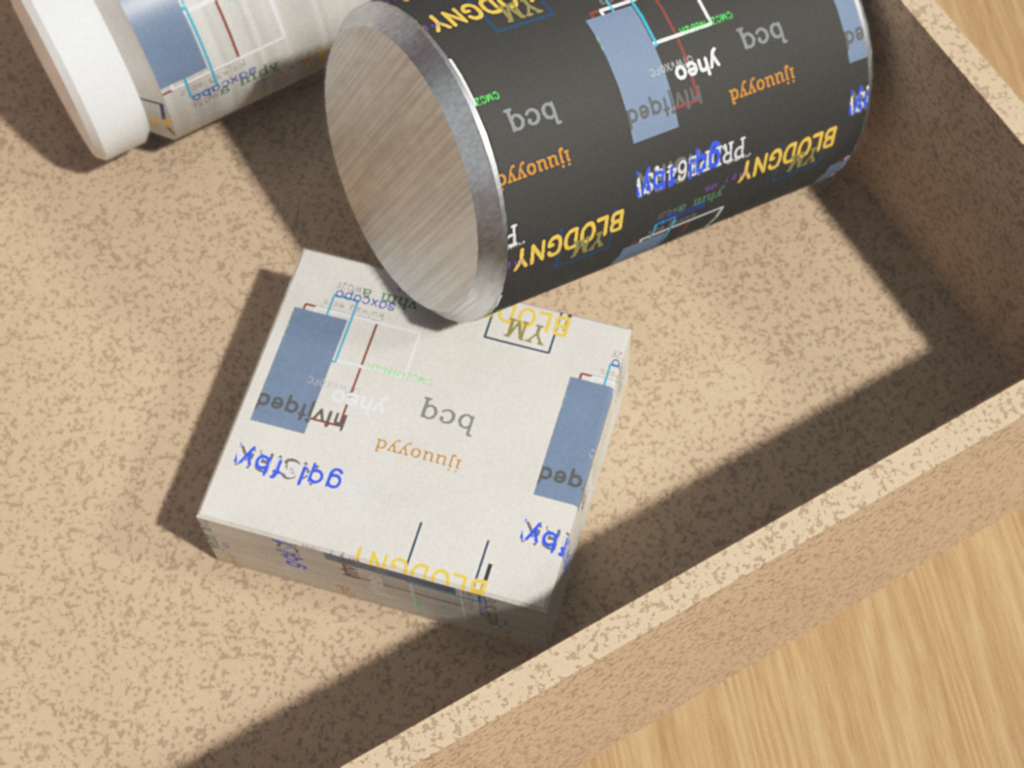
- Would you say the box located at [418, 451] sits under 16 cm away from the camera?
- no
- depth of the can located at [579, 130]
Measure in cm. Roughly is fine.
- 37 cm, roughly.
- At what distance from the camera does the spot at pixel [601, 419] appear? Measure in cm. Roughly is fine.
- Depth: 41 cm.
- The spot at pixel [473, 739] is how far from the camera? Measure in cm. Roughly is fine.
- It's about 34 cm away.
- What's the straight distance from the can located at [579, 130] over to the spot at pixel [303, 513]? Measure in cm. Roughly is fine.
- My estimate is 11 cm.
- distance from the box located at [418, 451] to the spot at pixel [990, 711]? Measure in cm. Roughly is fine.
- Roughly 14 cm.
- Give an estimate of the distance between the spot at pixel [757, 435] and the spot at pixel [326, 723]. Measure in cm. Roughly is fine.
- About 12 cm, straight-line.
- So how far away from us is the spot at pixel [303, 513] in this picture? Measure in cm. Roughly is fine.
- 40 cm.
